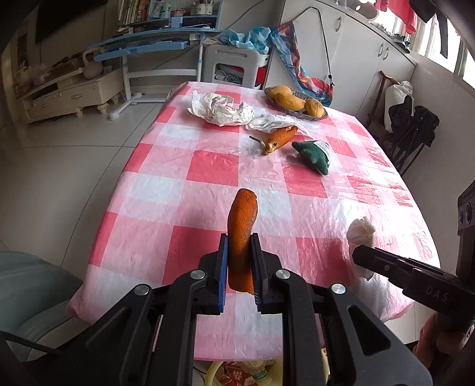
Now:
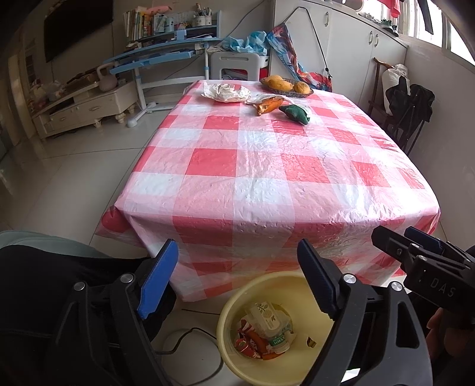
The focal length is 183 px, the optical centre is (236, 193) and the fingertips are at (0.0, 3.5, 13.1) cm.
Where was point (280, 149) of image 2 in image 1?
[296, 229]
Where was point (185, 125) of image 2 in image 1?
[162, 168]
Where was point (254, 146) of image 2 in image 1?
[261, 223]
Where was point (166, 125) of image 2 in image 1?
[134, 166]
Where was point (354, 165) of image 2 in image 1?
[375, 244]
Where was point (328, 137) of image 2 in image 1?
[349, 196]
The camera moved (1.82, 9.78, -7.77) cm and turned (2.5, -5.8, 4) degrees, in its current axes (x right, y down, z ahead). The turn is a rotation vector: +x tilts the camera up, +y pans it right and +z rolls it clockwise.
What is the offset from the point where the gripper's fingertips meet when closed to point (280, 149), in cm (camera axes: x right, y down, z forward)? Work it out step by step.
Match in image 1: (296, 229)
Lens distortion: small
With the camera's turn undone = (296, 229) rotated by (-2.5, 5.8, -4) degrees = (321, 234)
Disparity in y = 234 - 149 = 85 px
Pixels from centre = 234 - 193 = 41 px
Depth = (focal length * move down - pixels from centre * move ahead) / disparity = (183 * 9.78 - 41 * (-7.77)) / 85 = (1789.74 - (-318.57)) / 85 = 2108.31 / 85 = 24.8 cm
Right of the camera ~ 6.3 cm
Down from the camera ~ -6.1 cm
Offset = (right, down, depth) - fingertips = (6.3, -6.1, 24.8) - (0.0, 3.5, 13.1) = (6.3, -9.6, 11.7) cm
Between the fingers? no
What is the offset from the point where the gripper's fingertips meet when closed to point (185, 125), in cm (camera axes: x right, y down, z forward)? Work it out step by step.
Match in image 1: (162, 168)
Lens distortion: too large to triangulate
Depth by eye ~ 27.9 cm
Right of the camera ~ -8.3 cm
Down from the camera ~ -11.1 cm
Offset = (right, down, depth) - fingertips = (-8.3, -11.1, 27.9) - (0.0, 3.5, 13.1) = (-8.3, -14.6, 14.8) cm
Between the fingers? no
